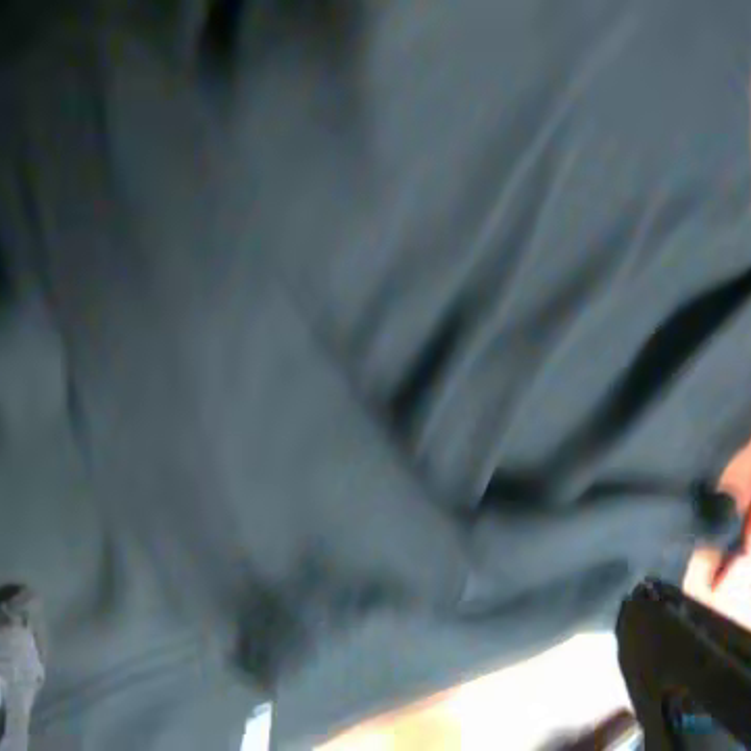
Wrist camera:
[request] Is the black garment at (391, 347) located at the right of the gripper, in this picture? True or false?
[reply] true
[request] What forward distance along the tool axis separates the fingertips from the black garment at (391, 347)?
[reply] 10.2 centimetres
